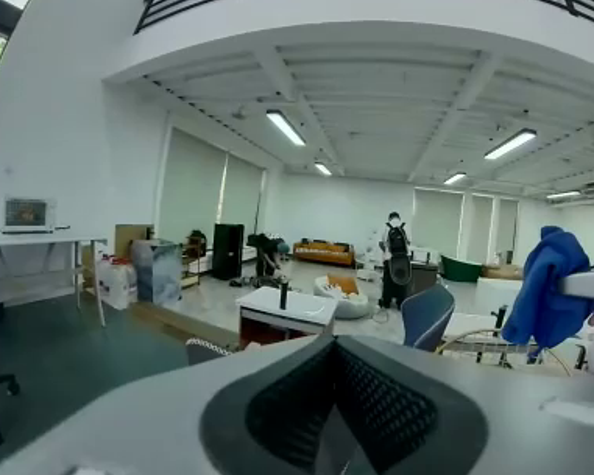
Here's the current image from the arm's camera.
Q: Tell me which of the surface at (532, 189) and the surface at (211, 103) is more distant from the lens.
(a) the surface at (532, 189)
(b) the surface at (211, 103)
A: (a) the surface at (532, 189)
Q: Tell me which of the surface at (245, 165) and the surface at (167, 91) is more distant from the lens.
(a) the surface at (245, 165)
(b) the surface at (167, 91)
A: (a) the surface at (245, 165)
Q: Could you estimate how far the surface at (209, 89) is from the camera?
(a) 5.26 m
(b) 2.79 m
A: (b) 2.79 m
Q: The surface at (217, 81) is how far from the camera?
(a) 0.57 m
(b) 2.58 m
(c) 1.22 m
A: (b) 2.58 m
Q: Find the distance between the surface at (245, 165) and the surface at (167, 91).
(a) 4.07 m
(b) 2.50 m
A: (b) 2.50 m
